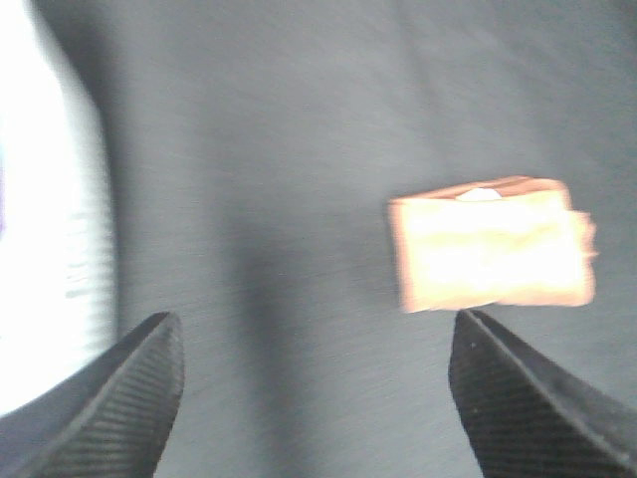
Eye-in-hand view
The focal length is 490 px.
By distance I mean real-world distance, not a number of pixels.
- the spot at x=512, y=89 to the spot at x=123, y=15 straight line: 39.0 cm
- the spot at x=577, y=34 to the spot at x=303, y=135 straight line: 31.7 cm
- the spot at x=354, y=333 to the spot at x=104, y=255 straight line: 22.5 cm
